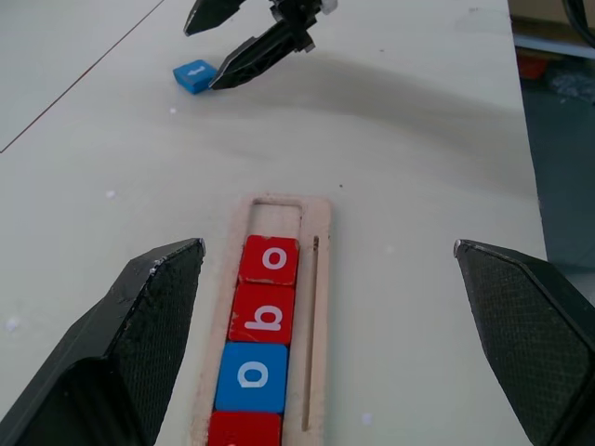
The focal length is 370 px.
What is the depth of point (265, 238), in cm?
21.6
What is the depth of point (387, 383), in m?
0.180
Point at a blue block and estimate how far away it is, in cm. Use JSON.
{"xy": [253, 372], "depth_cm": 17.3}
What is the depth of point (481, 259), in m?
0.091
